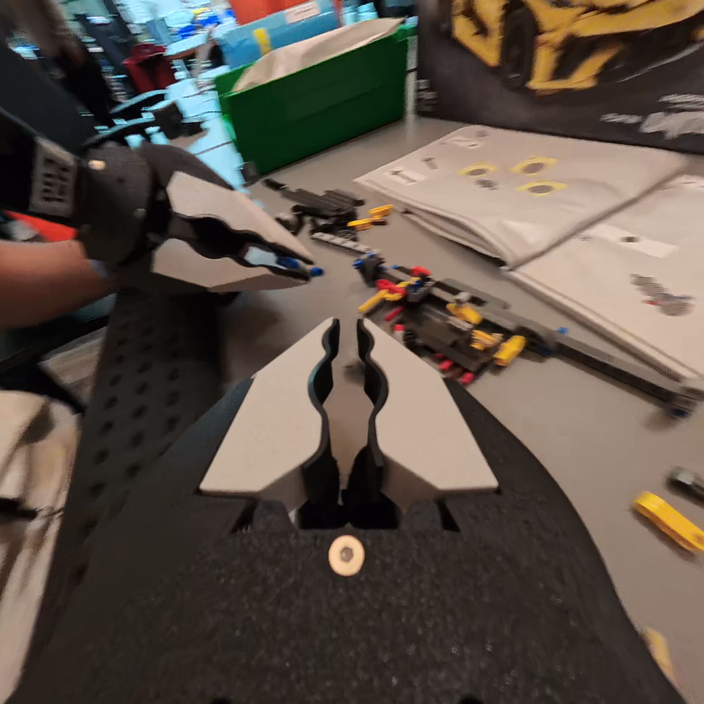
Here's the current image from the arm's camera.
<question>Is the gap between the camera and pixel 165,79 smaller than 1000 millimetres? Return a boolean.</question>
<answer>False</answer>
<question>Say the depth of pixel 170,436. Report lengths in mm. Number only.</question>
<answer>185</answer>
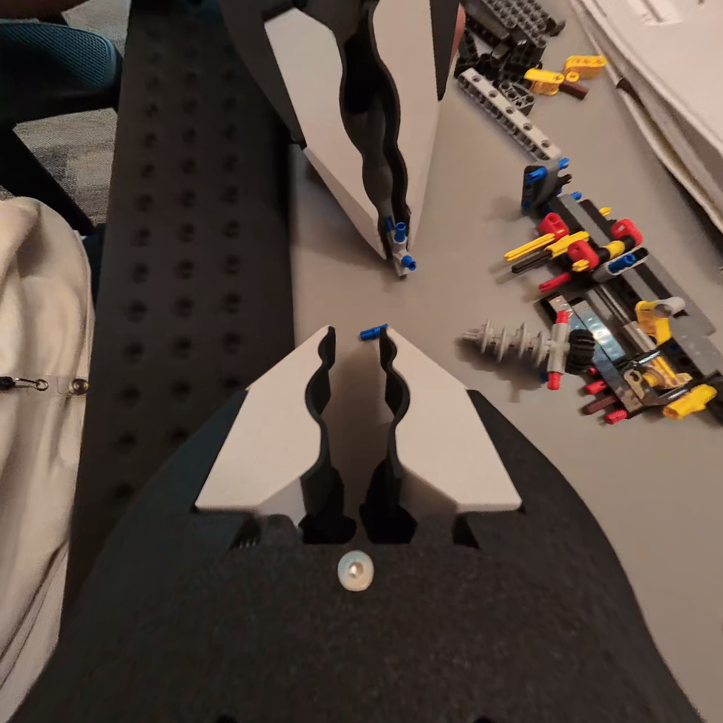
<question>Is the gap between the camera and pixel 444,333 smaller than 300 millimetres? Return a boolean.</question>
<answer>True</answer>
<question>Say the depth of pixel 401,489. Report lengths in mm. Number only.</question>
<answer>72</answer>
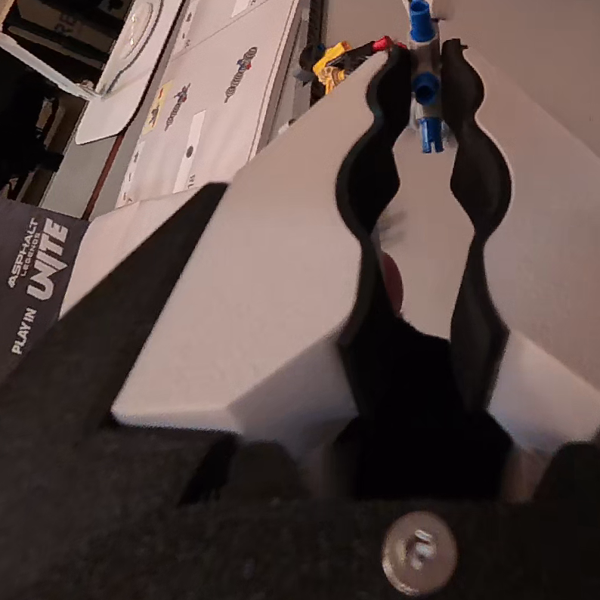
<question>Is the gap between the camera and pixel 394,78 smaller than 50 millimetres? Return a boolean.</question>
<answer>False</answer>
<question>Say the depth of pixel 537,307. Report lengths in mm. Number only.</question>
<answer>74</answer>
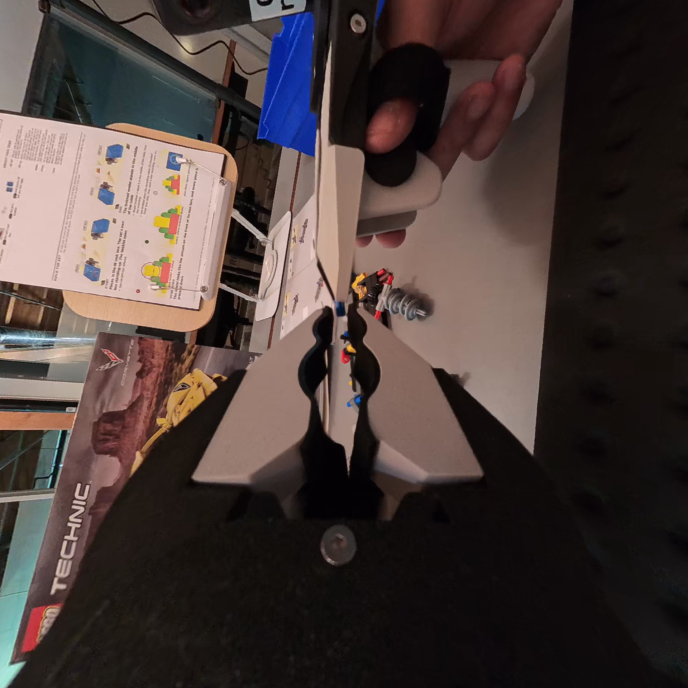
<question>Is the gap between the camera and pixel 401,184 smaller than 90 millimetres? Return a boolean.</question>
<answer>False</answer>
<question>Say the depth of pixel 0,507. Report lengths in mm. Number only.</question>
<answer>3174</answer>
